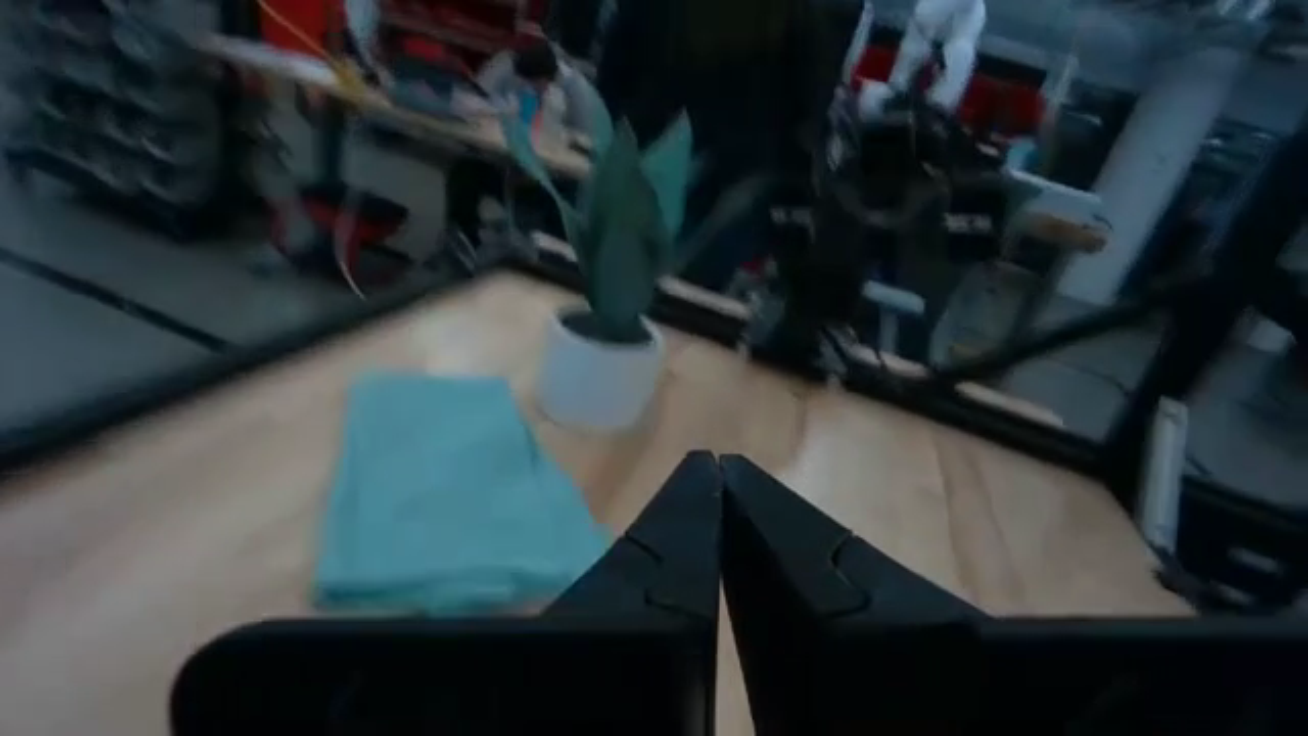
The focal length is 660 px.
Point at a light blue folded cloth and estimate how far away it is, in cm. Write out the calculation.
Position in the image: (440, 501)
Opposite edges: (330, 495), (581, 495)
Size in pixels = 581 - 330 = 251 px
Physical size: about 15.0 cm
Distance = focal length * physical size / size in pixels = 660 * 15.0 / 251 = 39.4 cm
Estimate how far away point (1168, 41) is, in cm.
366.5
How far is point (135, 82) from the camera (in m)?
2.471
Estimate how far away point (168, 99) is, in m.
2.478
